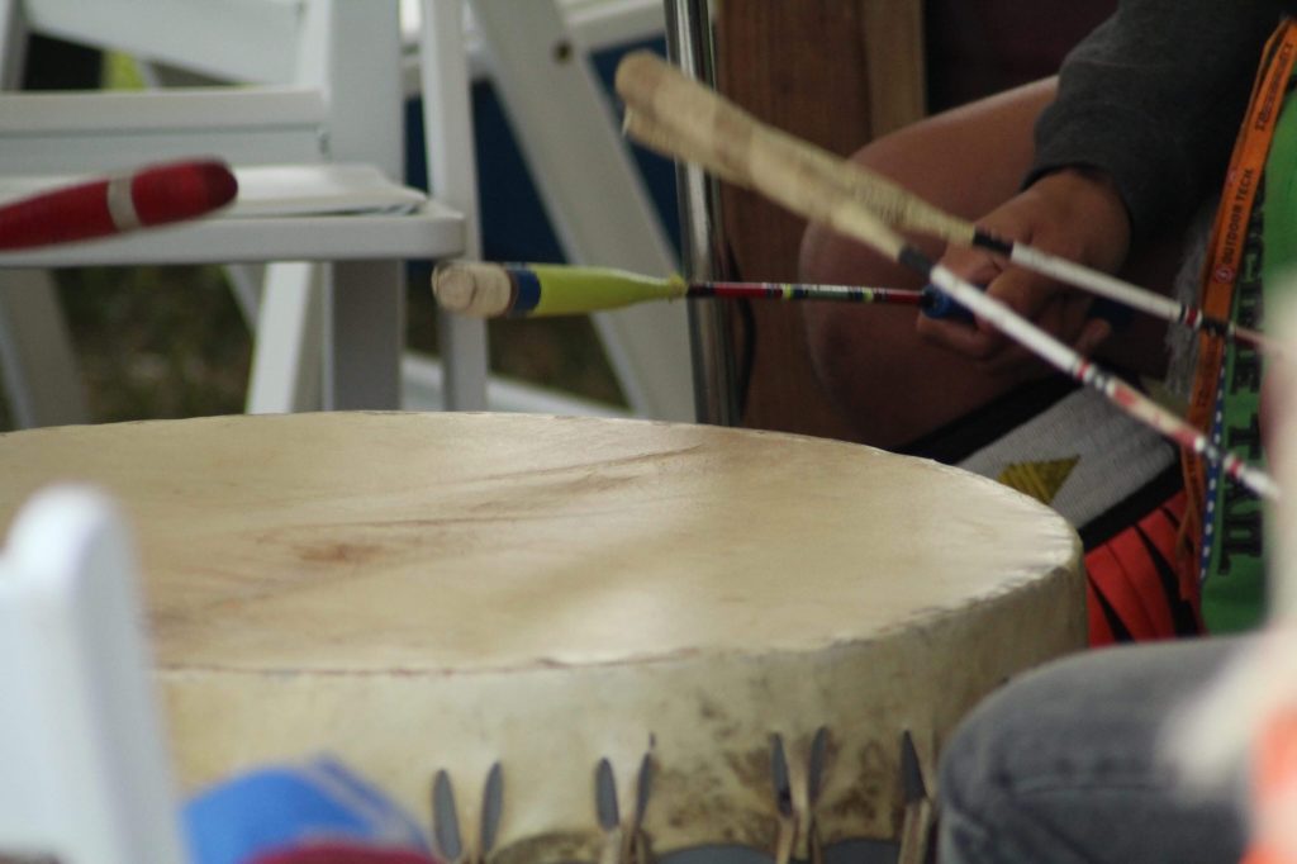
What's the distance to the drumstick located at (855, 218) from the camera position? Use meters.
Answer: 1.60 metres
